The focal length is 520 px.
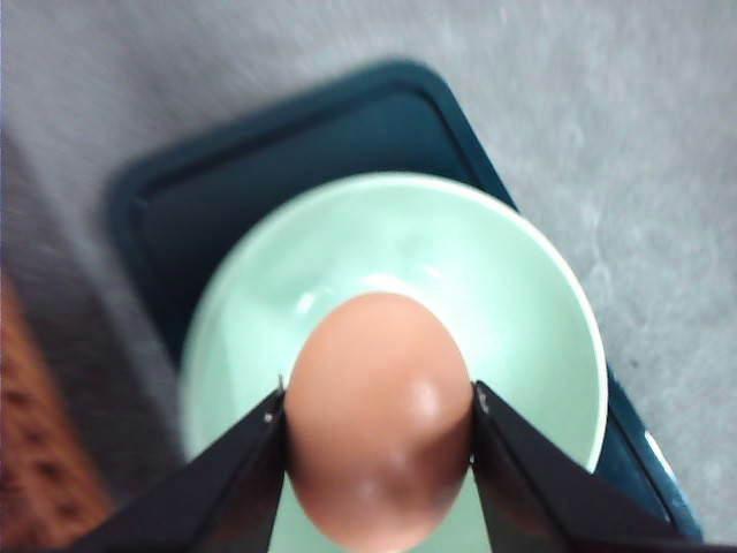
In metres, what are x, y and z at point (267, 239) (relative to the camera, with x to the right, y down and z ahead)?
(-0.038, -0.012, 0.171)

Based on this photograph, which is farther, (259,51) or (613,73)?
(613,73)

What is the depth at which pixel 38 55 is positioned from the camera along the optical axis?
0.226 metres

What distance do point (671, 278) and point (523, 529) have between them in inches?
8.46

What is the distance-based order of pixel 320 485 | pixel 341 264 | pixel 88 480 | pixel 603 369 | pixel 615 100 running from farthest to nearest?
pixel 615 100 > pixel 341 264 > pixel 603 369 > pixel 88 480 > pixel 320 485

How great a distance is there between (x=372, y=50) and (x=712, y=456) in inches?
9.90

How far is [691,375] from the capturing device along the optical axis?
253mm

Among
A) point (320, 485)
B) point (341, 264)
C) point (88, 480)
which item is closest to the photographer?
point (320, 485)

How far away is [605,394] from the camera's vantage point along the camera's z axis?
17.7 cm

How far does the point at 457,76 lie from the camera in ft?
0.847

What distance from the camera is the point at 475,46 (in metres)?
0.263

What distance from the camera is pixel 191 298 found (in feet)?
0.702

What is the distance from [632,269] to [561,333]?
92 millimetres

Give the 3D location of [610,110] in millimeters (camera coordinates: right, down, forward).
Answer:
(117, -85, 270)

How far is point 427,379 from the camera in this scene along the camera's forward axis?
106 mm

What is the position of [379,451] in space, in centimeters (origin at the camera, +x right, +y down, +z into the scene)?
(-0.1, 3.4, 10.1)

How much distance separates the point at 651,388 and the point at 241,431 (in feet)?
0.698

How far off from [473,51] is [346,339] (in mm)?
205

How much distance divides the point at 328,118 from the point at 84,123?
10.3 cm

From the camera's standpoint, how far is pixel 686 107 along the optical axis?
0.916 feet

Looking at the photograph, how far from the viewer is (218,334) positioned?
6.58 inches

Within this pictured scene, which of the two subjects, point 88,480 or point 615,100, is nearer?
point 88,480
